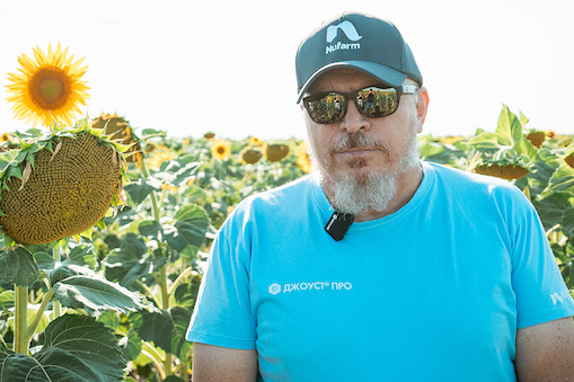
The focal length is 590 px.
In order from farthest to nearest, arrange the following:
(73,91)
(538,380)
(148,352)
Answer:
(148,352)
(73,91)
(538,380)

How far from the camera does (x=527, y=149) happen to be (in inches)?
158

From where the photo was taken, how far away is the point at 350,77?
2.40m

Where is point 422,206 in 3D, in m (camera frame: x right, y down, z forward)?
(0.52, 0.06, 2.29)

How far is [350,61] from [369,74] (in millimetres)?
96

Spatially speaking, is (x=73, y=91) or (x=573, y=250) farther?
(x=573, y=250)

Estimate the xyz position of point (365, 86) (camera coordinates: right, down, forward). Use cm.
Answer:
(31, -42, 237)

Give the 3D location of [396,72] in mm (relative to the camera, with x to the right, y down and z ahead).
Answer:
(436, -473, 2389)

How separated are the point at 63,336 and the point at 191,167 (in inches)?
75.6

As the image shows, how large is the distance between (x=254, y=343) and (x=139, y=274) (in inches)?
59.3

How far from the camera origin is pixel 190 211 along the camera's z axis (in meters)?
3.73

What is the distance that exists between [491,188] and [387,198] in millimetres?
410

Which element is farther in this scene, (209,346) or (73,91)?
(73,91)

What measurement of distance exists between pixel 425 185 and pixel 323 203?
0.41 meters

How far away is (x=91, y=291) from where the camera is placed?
1751mm

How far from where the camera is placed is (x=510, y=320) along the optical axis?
2.10m

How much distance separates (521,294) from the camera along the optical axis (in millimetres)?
2131

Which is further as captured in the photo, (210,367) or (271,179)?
(271,179)

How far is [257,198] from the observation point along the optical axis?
246 centimetres

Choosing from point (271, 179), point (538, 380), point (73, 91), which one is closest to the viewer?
point (538, 380)

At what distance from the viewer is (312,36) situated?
2.50 metres

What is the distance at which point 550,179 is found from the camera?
3906 mm

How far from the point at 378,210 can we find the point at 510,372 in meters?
0.74
